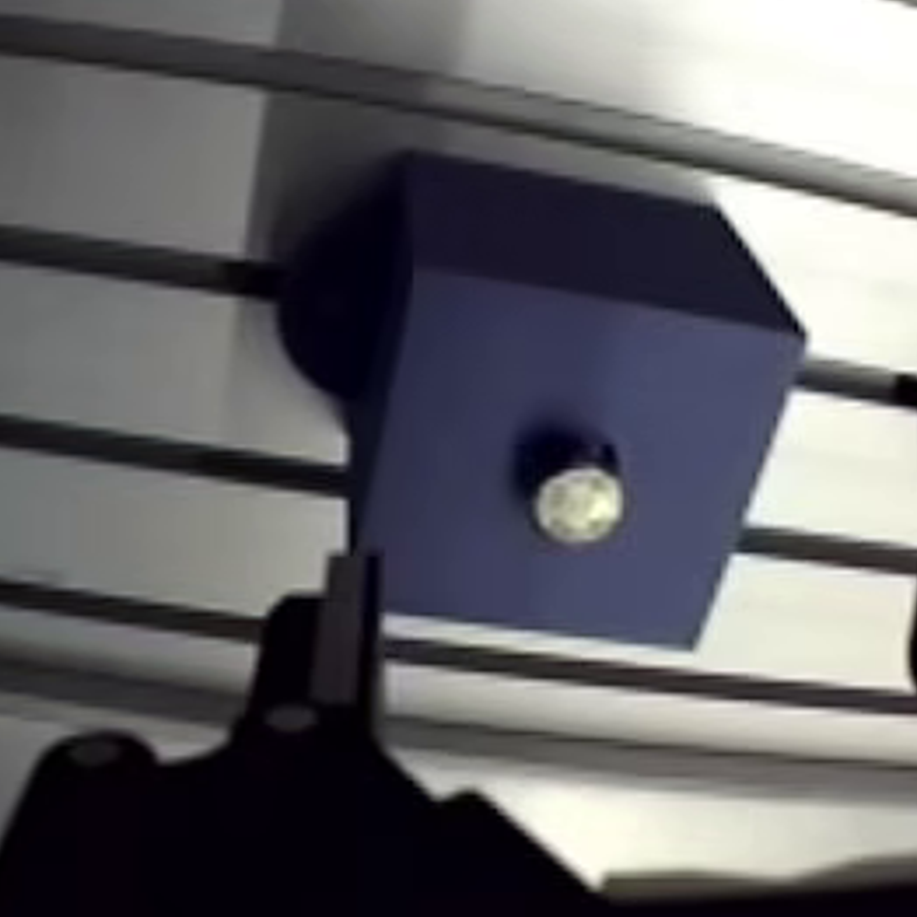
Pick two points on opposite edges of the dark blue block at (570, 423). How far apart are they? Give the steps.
Real size ≈ 9.5 cm
Edge pixels: (536, 627), (610, 189)
Size in pixels = √((610 - 536)² + (627 - 189)²) = 444 px
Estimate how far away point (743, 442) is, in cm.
25.1
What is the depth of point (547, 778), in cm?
37.5
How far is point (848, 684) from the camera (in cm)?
38.3
